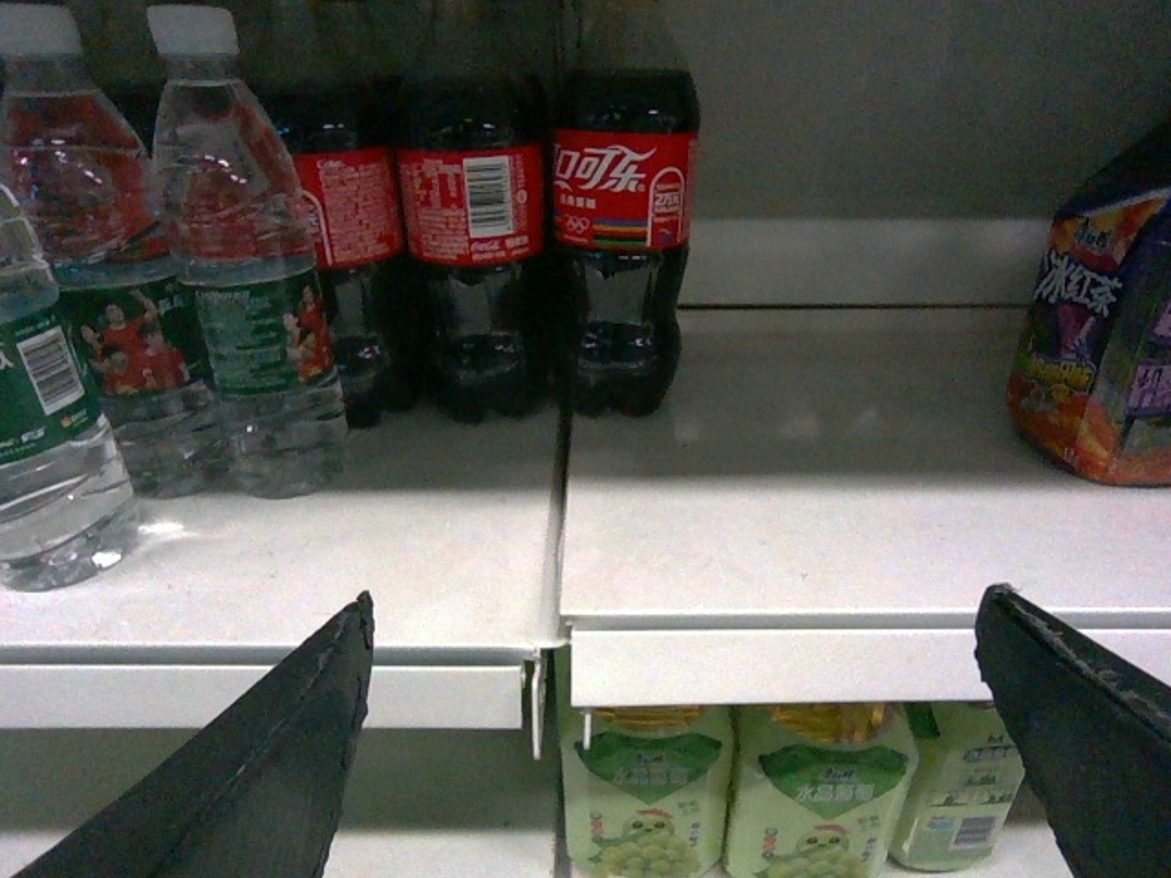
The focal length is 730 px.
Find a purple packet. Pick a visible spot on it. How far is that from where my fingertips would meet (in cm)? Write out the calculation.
Where the fingertips would meet: pixel (664, 617), depth ~ 10.1 cm
Purple packet: pixel (1098, 330), depth ~ 35.6 cm
Forward = object depth - fingertip depth = 35.6 - 10.1 = 25.5 cm
Right of the fingertips ~ 23.7 cm
Down from the fingertips ~ -8.3 cm
Distance = sqrt(forward**2 + right**2 + down**2) = sqrt(25.5**2 + 23.7**2 + (-8.3)**2) = 35.8 cm
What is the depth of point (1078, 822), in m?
0.082
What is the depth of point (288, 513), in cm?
37.3
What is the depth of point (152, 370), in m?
0.347
